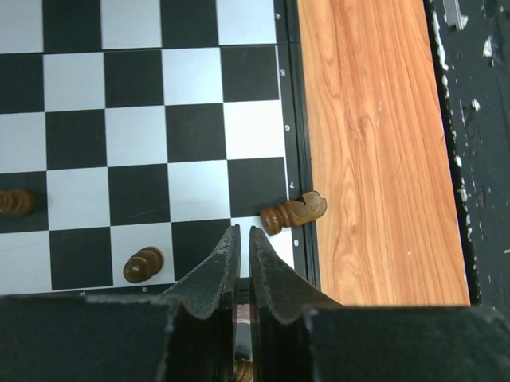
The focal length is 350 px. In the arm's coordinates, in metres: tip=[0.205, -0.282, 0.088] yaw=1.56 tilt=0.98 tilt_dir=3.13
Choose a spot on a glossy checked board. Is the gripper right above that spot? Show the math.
Glossy checked board: at (107, 103)
Where the gripper would land: (245, 232)
Error right in the image: about -0.085 m
Error up in the image: about 0.076 m
Image right, in the arm's axes = (cos(yaw), sin(yaw)) = (cos(1.56), sin(1.56)) = (0.011, 1.000)
Image up, in the arm's axes = (-sin(yaw), cos(yaw)) = (-1.000, 0.011)
Move = error right * image right + error up * image up = -0.085 * (0.011, 1.000) + 0.076 * (-1.000, 0.011) = (-0.077, -0.084) m
Target = tip + move = (0.205, -0.282) + (-0.077, -0.084) = (0.128, -0.366) m
Length of the move = sqrt((-0.077)^2 + (-0.084)^2) = 0.114 m
Lined up (within 0.02 m)? 0.114 >= 0.02, so no
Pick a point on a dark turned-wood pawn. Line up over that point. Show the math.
Dark turned-wood pawn: at (144, 263)
Where the gripper would land: (245, 232)
Error right in the image: about -0.050 m
Error up in the image: about -0.016 m
Image right, in the arm's axes = (cos(yaw), sin(yaw)) = (cos(1.56), sin(1.56)) = (0.011, 1.000)
Image up, in the arm's axes = (-sin(yaw), cos(yaw)) = (-1.000, 0.011)
Move = error right * image right + error up * image up = -0.050 * (0.011, 1.000) + (-0.016) * (-1.000, 0.011) = (0.015, -0.050) m
Target = tip + move = (0.205, -0.282) + (0.015, -0.050) = (0.220, -0.332) m
Length of the move = sqrt(0.015^2 + (-0.050)^2) = 0.052 m
Lined up already (within 0.02 m)? 0.052 >= 0.02, so no
